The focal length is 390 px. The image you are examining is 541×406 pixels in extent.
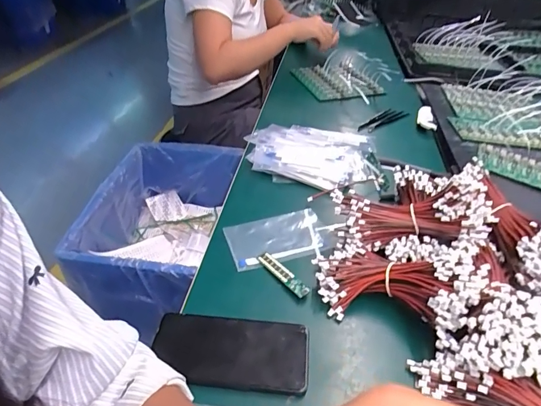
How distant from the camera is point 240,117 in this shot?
3.474 feet

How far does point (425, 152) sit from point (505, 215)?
0.870 feet

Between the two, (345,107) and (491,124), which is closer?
(491,124)

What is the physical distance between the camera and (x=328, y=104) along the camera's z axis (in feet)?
2.778

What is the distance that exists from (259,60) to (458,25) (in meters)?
0.564

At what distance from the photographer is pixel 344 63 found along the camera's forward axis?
0.977 meters

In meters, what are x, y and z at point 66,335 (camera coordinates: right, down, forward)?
(-0.124, 0.080, 0.237)

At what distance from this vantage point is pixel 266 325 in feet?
1.332

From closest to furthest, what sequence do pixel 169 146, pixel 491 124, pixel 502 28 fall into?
pixel 491 124
pixel 169 146
pixel 502 28

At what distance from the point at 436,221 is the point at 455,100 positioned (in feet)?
1.476

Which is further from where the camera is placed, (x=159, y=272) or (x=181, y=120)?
(x=181, y=120)

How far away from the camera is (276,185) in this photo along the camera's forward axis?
611 millimetres

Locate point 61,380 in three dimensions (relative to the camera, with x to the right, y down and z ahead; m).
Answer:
(-0.136, 0.115, 0.253)

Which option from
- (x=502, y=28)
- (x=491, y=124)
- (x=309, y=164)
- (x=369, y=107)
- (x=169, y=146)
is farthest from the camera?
(x=502, y=28)

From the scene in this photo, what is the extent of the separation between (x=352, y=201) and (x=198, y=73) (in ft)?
2.010

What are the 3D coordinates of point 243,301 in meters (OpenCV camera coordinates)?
(-0.030, 0.110, 0.439)

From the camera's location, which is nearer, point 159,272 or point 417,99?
point 159,272

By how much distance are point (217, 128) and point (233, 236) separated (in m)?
0.577

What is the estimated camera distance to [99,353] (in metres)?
0.247

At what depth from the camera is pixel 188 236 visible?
3.070 ft

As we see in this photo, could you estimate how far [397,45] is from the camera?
40.29 inches

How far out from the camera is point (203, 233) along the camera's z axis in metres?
0.933

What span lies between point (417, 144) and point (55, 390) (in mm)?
672
